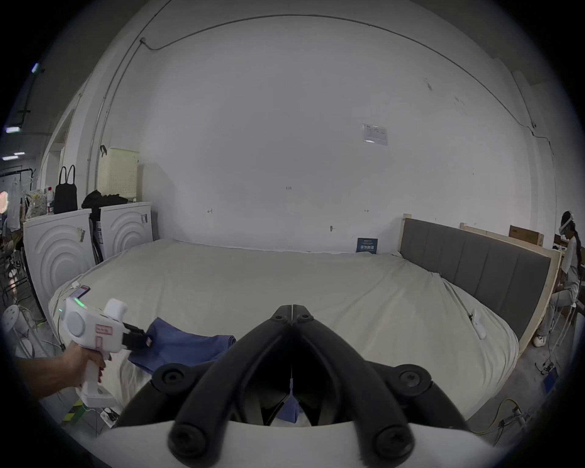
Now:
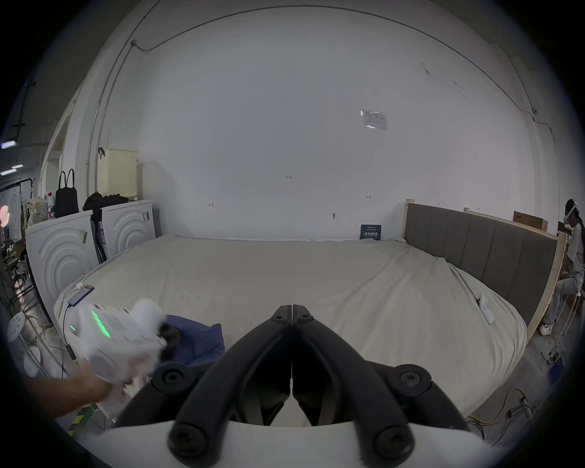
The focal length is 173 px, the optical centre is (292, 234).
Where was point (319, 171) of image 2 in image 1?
[318, 183]
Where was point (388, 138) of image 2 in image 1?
[388, 153]
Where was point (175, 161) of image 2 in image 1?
[176, 165]
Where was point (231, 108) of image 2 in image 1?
[234, 116]
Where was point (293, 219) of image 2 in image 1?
[291, 230]
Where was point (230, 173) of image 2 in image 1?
[230, 181]
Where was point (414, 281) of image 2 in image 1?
[409, 295]
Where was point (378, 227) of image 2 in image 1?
[375, 240]
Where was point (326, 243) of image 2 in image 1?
[322, 255]
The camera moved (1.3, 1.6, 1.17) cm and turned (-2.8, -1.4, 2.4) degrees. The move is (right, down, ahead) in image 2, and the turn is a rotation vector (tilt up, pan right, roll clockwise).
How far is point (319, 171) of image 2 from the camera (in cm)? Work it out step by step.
In image 1: (318, 183)
Lens distortion: small
With the camera's turn undone = (318, 183) rotated by (2.8, 1.4, -2.4) degrees = (320, 172)
Disparity in x = 320 − 319 = 1 px, too small to triangulate
Depth ≈ 121.9 cm
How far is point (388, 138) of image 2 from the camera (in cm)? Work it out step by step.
In image 1: (388, 153)
Lens distortion: too large to triangulate
Depth ≈ 111.4 cm
